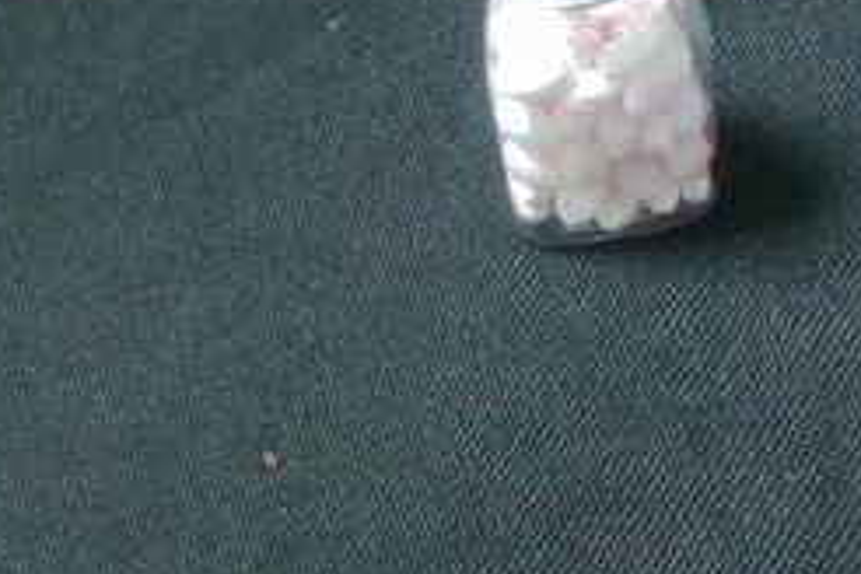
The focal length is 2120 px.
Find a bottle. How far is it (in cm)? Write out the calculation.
Pixel: (600, 40)
Opposite edges: (489, 36), (710, 27)
Apparent size = sqrt((710 - 489)**2 + (36 - 27)**2) = 221 px
Physical size ~ 4.2 cm
Distance from the camera = focal length * physical size / apparent size = 2120 * 4.2 / 221 = 40.3 cm
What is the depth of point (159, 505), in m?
0.43
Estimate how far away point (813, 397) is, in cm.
41.2
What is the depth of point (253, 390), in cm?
44.3
